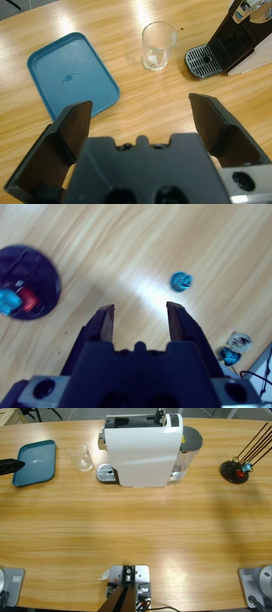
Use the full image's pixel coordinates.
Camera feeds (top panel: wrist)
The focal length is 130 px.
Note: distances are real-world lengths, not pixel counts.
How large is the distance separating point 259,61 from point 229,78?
67 mm

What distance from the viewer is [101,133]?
0.294m

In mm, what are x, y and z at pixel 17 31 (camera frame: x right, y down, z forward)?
(-362, -234, 359)

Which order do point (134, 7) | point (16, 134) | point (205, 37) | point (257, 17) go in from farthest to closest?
point (134, 7)
point (205, 37)
point (16, 134)
point (257, 17)

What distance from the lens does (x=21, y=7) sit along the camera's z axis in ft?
4.397

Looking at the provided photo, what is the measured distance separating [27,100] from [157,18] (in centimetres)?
41.8

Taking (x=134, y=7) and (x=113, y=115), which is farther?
(x=134, y=7)

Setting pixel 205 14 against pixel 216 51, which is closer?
pixel 216 51

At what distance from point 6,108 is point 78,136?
356mm

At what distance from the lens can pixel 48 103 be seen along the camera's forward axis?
1.011ft

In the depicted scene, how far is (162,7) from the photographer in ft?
1.245

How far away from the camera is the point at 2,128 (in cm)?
29.5

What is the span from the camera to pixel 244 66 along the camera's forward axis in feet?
0.932

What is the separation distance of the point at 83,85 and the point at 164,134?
0.232m

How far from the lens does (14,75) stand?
32.6 centimetres

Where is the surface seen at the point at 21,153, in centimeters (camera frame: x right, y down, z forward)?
(-26.7, 9.9, 28.2)

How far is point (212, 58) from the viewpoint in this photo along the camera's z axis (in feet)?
1.016
